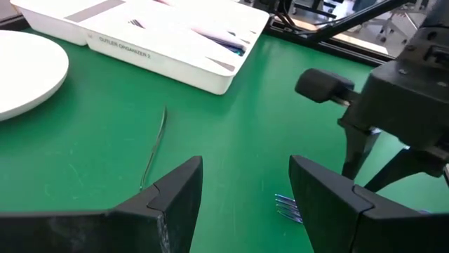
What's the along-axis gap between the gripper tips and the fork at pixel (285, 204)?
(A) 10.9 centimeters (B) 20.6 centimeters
A
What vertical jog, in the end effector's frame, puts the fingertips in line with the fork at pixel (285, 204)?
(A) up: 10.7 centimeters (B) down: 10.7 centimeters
B
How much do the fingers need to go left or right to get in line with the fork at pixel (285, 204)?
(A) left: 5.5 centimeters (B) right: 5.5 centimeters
B
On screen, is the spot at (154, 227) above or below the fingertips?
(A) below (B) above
A
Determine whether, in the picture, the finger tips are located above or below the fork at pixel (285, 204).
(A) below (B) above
B
